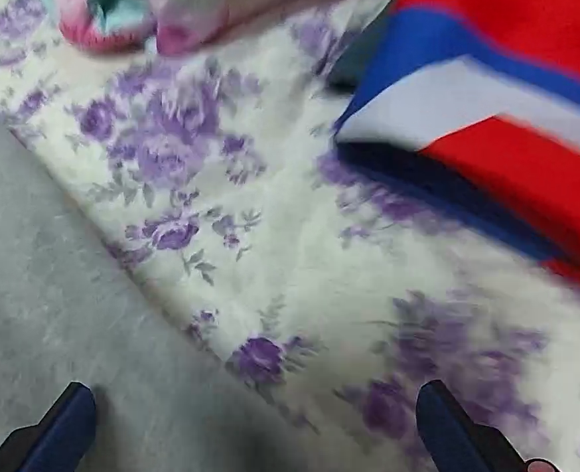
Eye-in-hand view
Find the depth of the surface at <203, 145>. Answer: Approx. 156 millimeters
Not the pixel distance, the real one: how far is the surface at <546, 182> from the surface at <361, 102>? Answer: Approx. 72 millimeters
Estimate how far from the lens the surface at <361, 102> is. Answer: Approx. 136 millimeters
